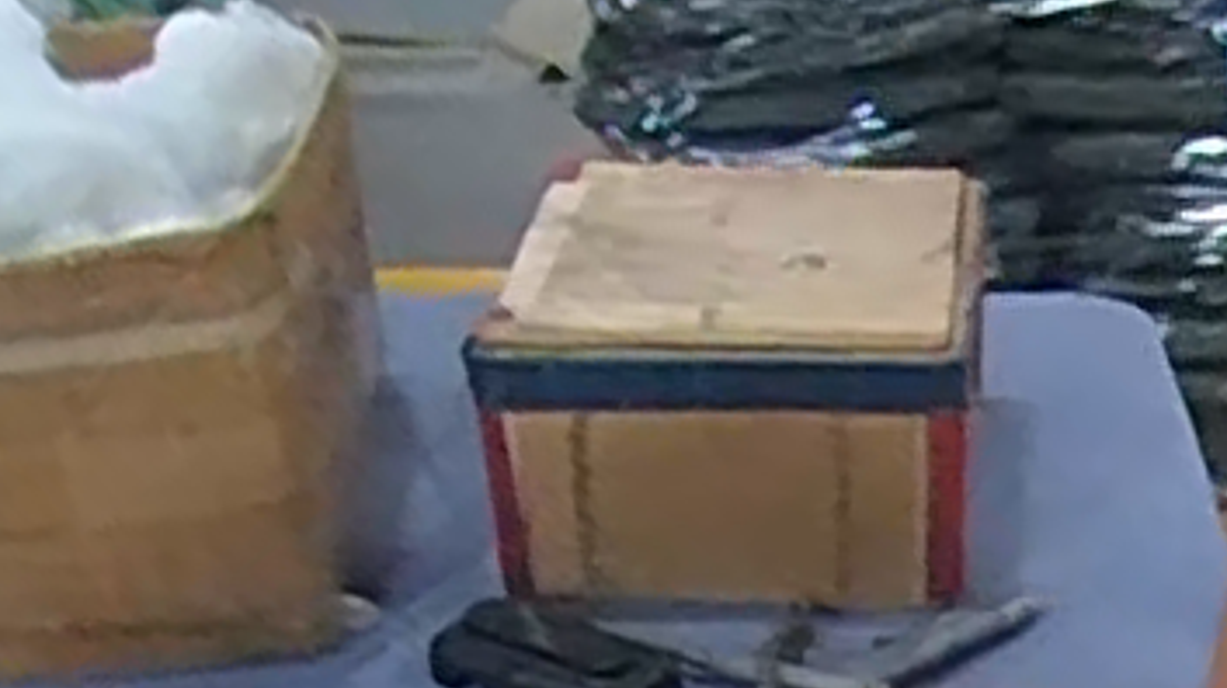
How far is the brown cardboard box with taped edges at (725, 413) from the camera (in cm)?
99.9
